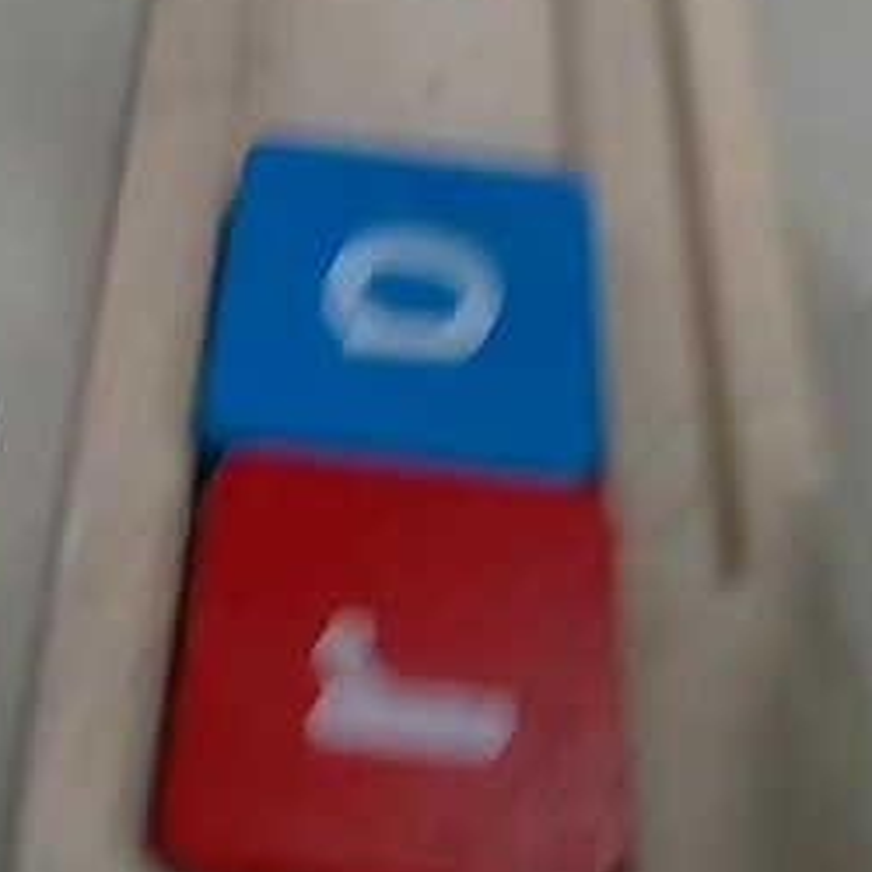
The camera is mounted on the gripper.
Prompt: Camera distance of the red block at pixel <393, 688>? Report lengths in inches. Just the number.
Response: 3.8

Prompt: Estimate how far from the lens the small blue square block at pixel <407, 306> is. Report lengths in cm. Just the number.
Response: 11.5

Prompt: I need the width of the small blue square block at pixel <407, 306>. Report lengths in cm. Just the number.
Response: 3.1

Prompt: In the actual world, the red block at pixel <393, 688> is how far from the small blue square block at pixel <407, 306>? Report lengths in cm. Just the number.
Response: 3.2

